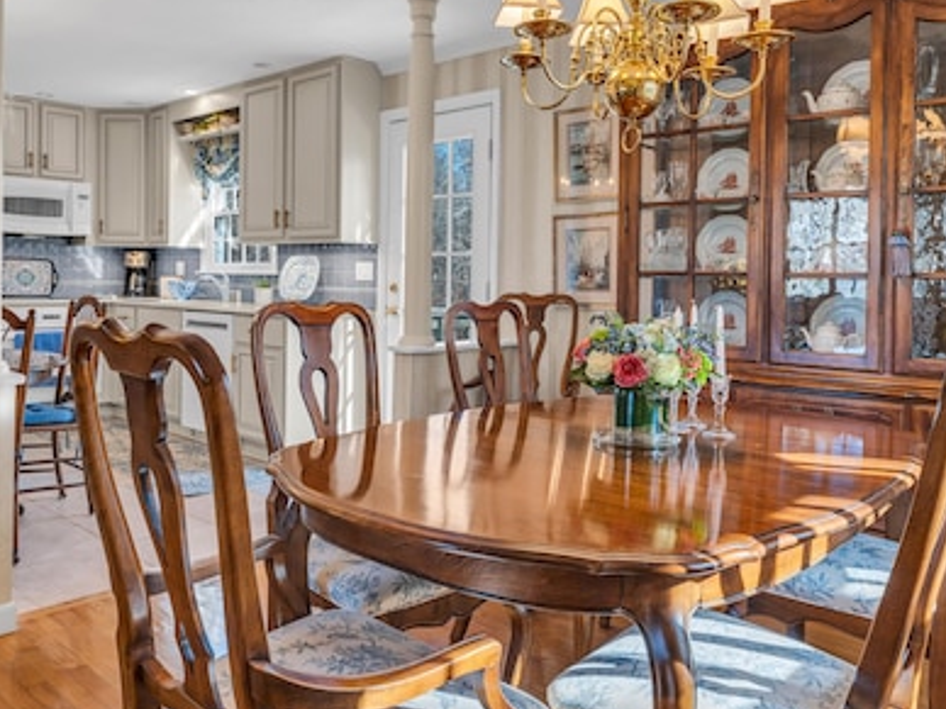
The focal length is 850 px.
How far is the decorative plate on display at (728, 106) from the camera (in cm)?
324.1
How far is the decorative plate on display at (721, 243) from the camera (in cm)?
323.2
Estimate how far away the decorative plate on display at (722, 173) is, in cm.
323.6
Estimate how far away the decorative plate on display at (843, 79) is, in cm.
292.8
